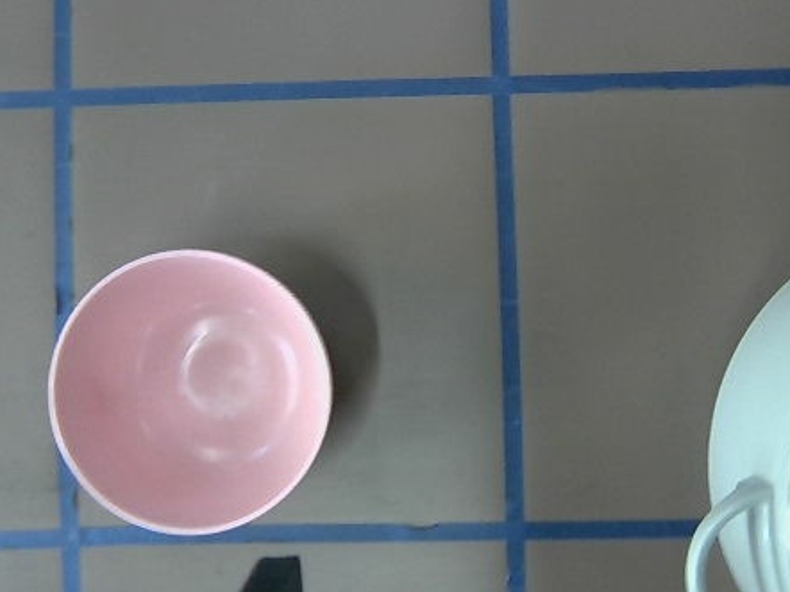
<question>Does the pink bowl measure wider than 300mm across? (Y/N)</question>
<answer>N</answer>
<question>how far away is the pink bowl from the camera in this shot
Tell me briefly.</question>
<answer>The camera depth at the pink bowl is 439mm.</answer>
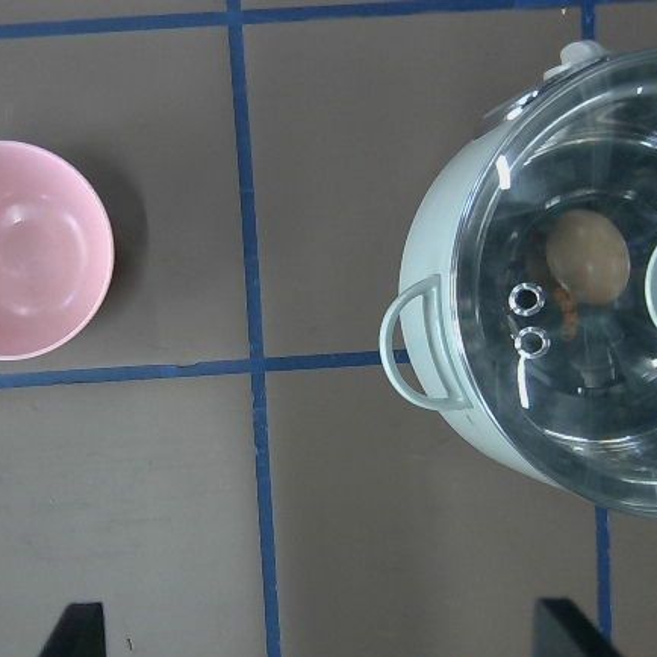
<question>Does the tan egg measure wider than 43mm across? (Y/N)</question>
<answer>Y</answer>
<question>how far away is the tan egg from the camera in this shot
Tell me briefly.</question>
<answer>The camera depth at the tan egg is 414mm.</answer>
